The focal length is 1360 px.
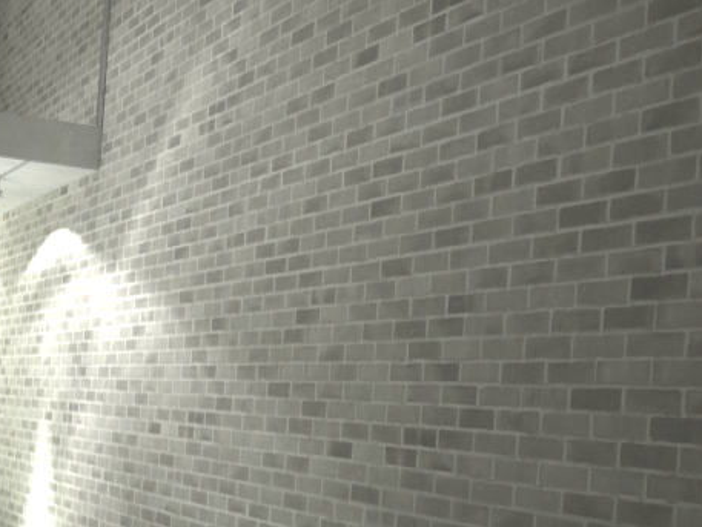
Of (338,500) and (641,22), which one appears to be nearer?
(641,22)

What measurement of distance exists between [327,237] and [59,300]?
4.52 meters

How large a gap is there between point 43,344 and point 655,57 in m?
7.12

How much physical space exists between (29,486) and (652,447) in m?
7.33

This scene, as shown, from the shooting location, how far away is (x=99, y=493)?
8993 mm

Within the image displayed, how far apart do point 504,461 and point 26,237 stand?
7.34 metres

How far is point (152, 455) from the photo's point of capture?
26.7 feet

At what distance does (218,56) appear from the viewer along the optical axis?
7826mm

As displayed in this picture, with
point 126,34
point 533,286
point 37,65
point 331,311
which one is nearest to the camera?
point 533,286

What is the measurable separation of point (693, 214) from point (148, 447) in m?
4.76

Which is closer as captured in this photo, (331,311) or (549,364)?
(549,364)

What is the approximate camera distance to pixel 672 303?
167 inches

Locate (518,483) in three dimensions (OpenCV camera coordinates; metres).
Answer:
(0.59, 0.77, 4.82)

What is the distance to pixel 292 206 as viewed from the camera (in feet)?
22.1

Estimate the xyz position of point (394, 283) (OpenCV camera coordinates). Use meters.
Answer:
(0.18, 0.09, 5.76)

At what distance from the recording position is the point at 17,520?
10.8m

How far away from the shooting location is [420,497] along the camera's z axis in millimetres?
5380

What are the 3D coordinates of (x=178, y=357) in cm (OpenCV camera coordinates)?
(-100, 54, 791)

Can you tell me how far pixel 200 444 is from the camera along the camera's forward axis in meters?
7.47

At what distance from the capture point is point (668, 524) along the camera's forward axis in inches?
163

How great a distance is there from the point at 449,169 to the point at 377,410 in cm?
106

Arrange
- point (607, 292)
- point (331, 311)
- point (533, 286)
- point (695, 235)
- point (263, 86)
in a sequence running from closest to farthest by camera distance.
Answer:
1. point (695, 235)
2. point (607, 292)
3. point (533, 286)
4. point (331, 311)
5. point (263, 86)

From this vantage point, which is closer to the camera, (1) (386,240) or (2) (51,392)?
(1) (386,240)
